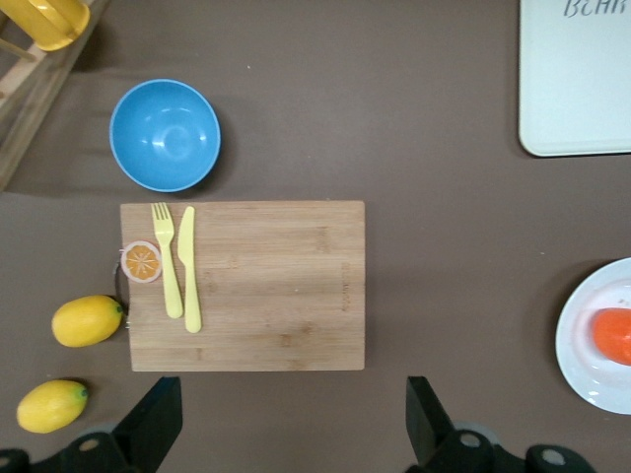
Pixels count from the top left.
1. Is the bamboo cutting board @ [281, 266] within a radius of 9 inches around the gripper fingertips?
(A) Yes (B) No
B
